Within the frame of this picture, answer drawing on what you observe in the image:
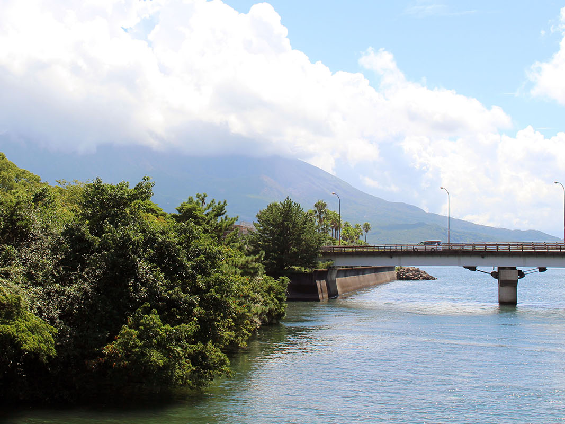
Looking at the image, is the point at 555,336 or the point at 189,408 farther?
the point at 555,336

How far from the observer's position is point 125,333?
28.3 metres

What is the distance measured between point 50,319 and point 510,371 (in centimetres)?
2733

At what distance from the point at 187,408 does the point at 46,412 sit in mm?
6195

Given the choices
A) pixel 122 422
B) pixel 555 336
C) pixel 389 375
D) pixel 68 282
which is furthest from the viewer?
pixel 555 336

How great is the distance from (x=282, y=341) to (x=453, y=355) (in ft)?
43.4

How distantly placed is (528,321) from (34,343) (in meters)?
56.4

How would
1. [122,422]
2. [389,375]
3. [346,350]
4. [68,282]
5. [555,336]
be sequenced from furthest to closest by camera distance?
[555,336]
[346,350]
[389,375]
[68,282]
[122,422]

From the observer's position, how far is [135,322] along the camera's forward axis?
2957cm

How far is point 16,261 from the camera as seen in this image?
3185 cm

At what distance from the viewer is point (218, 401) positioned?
1247 inches

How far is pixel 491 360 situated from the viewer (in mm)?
45479

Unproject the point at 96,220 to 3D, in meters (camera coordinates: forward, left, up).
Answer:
(34.43, 9.75, -0.46)

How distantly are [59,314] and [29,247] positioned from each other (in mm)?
4585

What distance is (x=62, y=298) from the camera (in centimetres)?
3047

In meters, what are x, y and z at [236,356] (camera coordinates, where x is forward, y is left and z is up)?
(44.71, 3.11, -9.74)

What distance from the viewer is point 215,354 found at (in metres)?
31.4

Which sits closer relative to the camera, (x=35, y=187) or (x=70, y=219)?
(x=70, y=219)

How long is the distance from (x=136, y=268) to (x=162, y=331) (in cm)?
425

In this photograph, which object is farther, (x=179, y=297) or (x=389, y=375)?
(x=389, y=375)

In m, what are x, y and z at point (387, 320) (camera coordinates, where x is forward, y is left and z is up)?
(70.75, -10.96, -11.37)

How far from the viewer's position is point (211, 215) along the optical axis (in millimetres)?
62144

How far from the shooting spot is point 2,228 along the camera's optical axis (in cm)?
3388
